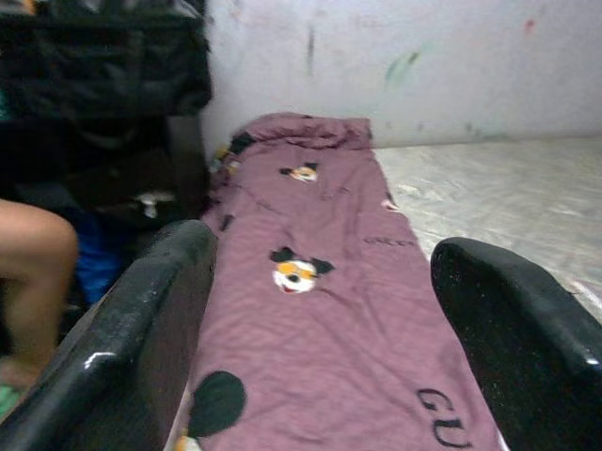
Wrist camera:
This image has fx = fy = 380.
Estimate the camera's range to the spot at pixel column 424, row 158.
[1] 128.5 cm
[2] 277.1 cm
1

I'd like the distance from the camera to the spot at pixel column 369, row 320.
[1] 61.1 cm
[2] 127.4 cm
1

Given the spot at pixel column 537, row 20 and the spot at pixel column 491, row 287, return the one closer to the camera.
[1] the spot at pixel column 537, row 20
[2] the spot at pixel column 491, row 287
2

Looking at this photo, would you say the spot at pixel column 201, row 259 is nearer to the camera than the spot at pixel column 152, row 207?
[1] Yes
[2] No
1

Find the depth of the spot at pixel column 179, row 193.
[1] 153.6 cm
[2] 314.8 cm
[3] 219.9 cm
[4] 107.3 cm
4

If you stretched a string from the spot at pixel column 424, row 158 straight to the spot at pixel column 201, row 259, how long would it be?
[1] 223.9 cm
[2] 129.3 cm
2

